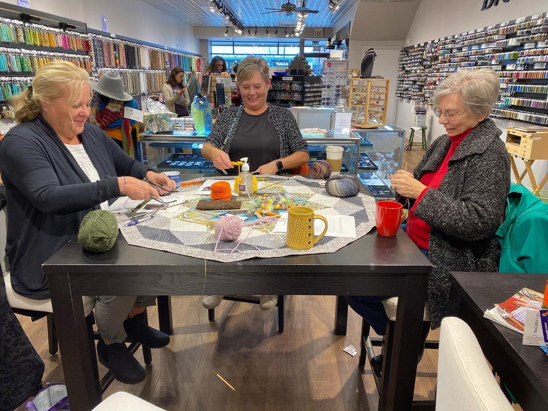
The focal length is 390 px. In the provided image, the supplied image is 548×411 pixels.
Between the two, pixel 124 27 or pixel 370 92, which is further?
pixel 124 27

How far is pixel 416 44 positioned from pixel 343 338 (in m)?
9.55

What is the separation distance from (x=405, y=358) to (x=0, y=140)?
1.82 meters

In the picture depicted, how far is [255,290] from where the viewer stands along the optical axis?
1.26m

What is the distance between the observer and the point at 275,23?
15.0m

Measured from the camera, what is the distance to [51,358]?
6.93 ft

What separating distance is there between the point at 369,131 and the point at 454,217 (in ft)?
8.59

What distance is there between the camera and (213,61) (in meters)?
6.22

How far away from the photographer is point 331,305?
2.74m

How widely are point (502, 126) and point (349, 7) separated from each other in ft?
23.4

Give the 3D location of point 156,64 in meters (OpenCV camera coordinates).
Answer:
(-3.16, -3.80, 10.43)

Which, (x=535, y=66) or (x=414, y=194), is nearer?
(x=414, y=194)

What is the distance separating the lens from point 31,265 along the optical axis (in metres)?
1.47

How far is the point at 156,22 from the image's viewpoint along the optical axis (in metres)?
11.0

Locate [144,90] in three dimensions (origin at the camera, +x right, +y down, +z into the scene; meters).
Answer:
(-3.18, -2.82, 9.50)

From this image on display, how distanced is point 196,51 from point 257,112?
15.5 meters

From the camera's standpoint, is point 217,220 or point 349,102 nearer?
point 217,220

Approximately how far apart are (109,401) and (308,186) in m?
1.39

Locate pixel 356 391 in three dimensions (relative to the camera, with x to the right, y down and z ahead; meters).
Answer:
(0.41, 0.93, 1.93)

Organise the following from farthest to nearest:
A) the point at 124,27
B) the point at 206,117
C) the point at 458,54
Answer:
the point at 124,27, the point at 458,54, the point at 206,117

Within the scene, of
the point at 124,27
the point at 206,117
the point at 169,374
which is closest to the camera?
the point at 169,374

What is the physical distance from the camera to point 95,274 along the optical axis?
1229mm

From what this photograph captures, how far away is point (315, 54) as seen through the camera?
461 inches
